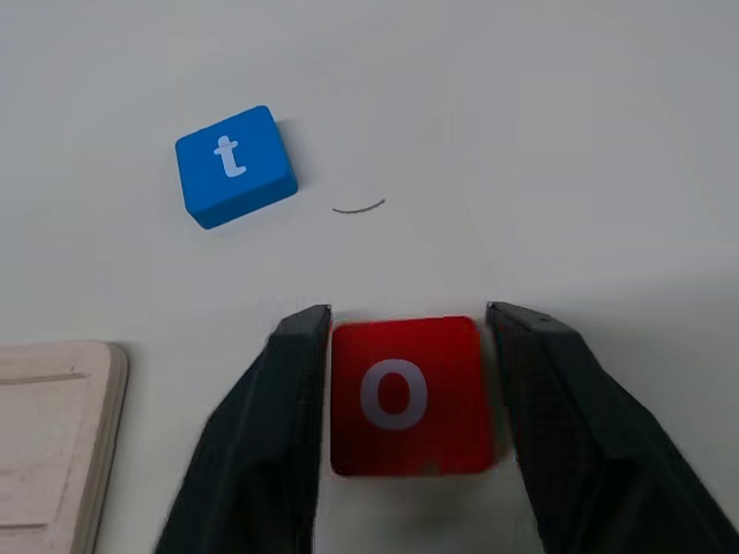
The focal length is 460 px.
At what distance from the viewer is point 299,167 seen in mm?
146

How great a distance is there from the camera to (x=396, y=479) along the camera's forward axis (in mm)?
97

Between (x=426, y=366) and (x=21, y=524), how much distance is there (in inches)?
3.97

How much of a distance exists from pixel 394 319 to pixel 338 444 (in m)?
0.035

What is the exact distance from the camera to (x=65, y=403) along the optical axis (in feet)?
0.386

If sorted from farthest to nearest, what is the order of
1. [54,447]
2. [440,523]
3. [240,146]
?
[240,146], [54,447], [440,523]

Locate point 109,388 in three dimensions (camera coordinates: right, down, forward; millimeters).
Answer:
(-66, 29, 117)

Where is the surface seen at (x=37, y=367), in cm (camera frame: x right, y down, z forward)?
(-8.9, 2.5, 12.3)

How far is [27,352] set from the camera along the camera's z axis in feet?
0.411

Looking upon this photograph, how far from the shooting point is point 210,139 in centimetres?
14.2

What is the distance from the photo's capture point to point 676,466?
0.062m

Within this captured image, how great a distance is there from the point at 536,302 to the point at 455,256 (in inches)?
0.94

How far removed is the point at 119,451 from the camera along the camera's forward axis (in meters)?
0.111

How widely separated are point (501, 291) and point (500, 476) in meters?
0.044

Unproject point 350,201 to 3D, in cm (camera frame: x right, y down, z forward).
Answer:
(-0.4, -2.3, 13.7)

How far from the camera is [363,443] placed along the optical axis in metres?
0.095

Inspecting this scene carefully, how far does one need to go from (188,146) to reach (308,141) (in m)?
0.038

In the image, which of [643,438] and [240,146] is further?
[240,146]

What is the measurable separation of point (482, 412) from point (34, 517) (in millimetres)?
106

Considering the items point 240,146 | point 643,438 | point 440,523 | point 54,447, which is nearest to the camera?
point 643,438

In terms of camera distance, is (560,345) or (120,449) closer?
(560,345)

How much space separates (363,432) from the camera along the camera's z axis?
96 mm

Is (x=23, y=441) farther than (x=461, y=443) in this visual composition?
Yes
